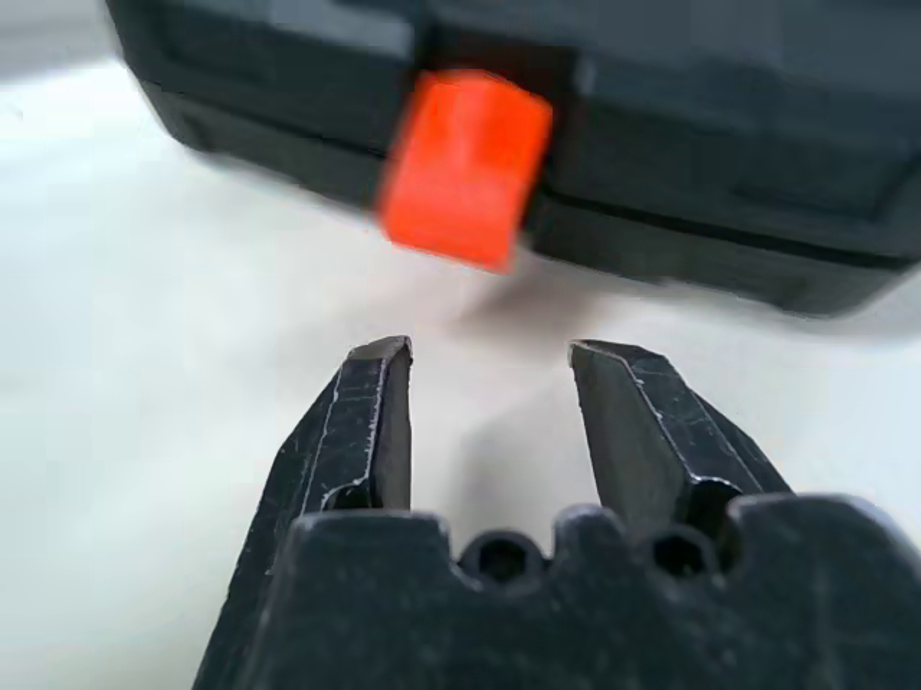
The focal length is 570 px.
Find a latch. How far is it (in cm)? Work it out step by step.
Position in the image: (465, 164)
Edge pixels: (434, 255), (492, 77)
Span in the image = √((492 − 434)² + (255 − 77)²) = 187 px
Real span ≈ 4.0 cm
Depth = focal length × real span / span in the image = 570 × 4.0 / 187 = 12.2 cm
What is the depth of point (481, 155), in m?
0.12
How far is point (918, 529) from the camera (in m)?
0.13
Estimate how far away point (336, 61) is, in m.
0.13
